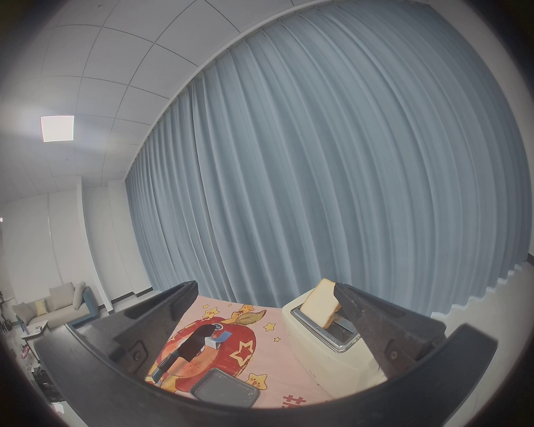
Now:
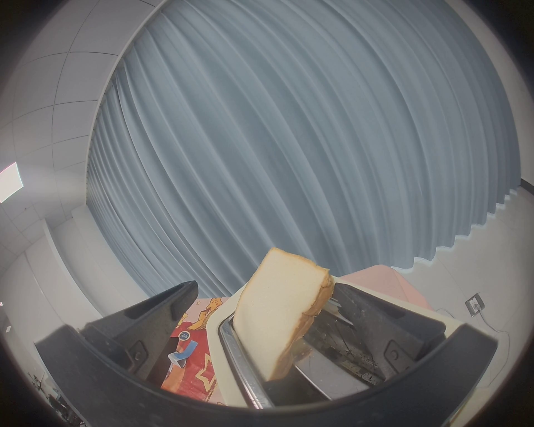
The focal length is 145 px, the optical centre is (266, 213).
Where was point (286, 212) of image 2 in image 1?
[313, 254]
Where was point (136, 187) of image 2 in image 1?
[187, 190]
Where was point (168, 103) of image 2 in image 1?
[240, 135]
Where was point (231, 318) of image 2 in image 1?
[299, 307]
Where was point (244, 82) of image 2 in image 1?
[308, 143]
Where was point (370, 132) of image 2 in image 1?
[395, 207]
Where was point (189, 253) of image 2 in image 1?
[215, 262]
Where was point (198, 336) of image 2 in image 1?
[231, 329]
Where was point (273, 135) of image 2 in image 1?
[320, 192]
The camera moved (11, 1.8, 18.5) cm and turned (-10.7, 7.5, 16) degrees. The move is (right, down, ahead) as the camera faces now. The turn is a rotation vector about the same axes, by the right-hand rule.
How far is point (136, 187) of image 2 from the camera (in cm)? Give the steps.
In image 1: (187, 190)
Lens distortion: too large to triangulate
Depth ≈ 101.2 cm
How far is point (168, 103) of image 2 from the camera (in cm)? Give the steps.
In image 1: (240, 135)
Lens distortion: too large to triangulate
Depth ≈ 65.5 cm
